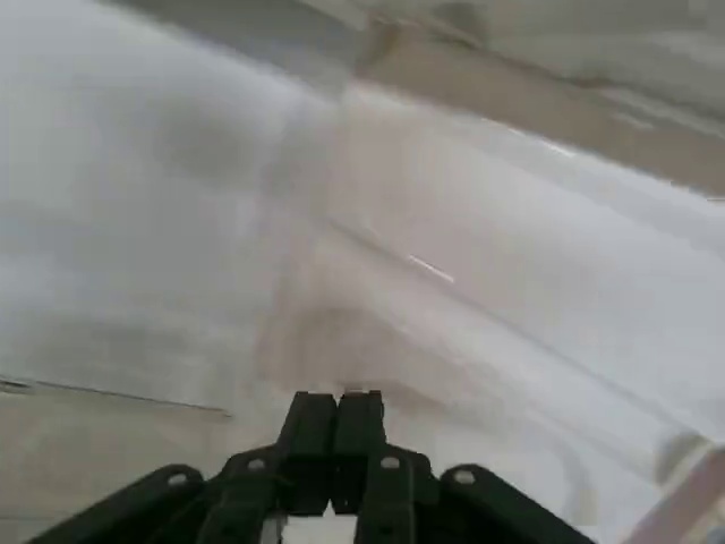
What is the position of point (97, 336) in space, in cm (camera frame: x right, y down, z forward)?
(-15.6, 3.5, 25.3)

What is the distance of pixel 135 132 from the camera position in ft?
0.685

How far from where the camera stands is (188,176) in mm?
223

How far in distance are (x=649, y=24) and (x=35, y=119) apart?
32.7cm

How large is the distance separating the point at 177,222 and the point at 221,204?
0.083 feet

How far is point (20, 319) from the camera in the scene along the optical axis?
23.7 centimetres

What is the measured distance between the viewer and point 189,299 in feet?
0.833

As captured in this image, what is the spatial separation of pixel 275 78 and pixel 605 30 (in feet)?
0.620

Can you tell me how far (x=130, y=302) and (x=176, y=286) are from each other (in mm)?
27

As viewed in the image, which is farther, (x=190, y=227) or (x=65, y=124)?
(x=190, y=227)

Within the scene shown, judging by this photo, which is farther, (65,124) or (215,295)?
(215,295)

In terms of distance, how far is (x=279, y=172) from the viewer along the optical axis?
23.2 centimetres

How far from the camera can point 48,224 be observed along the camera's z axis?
218 millimetres

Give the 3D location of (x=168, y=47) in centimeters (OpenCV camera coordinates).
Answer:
(-9.0, -10.4, 19.7)

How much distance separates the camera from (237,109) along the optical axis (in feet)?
0.703

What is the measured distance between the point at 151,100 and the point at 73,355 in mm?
157

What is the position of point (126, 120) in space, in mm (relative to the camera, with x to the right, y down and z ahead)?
(-113, -74, 206)

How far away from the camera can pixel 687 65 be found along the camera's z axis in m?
0.265

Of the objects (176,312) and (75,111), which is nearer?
(75,111)

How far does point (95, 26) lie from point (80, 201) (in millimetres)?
80

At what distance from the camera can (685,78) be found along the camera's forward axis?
26.7 centimetres
